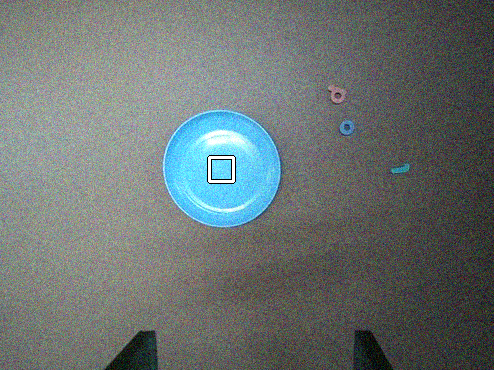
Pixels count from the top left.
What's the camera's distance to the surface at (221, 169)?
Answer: 58.1 cm
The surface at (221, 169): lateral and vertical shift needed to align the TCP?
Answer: 8.7 cm left, 9.9 cm up
